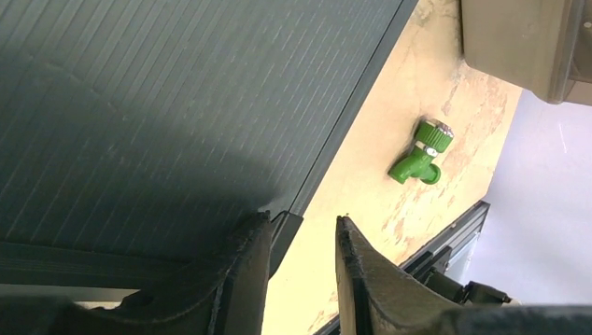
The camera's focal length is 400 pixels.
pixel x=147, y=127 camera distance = 0.102 metres
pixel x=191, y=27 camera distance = 0.100 metres
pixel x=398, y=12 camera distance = 0.166 metres
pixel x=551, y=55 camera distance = 0.372 metres
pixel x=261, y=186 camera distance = 0.144 metres
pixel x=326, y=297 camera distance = 0.456 metres
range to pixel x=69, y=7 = 0.080 metres
